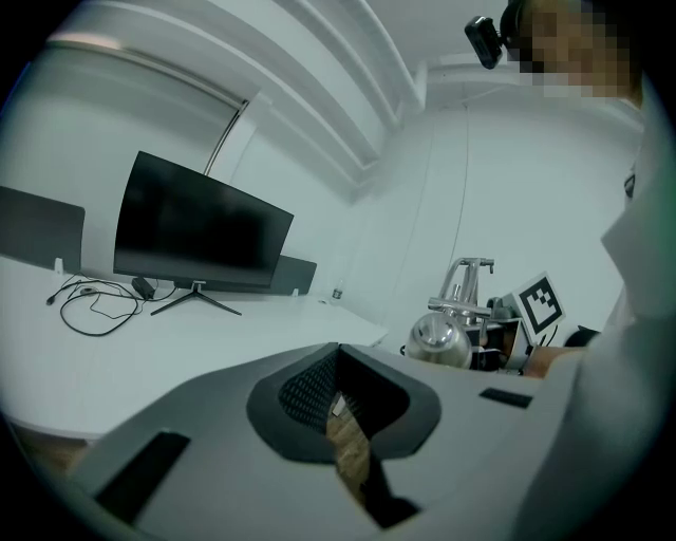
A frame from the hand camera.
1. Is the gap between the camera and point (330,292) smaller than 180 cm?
Yes
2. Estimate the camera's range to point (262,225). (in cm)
About 58.1 cm
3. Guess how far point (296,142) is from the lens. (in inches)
About 29.8 in
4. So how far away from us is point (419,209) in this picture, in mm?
About 1024 mm
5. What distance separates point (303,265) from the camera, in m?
About 1.003 m
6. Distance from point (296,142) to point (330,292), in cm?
About 107.1 cm
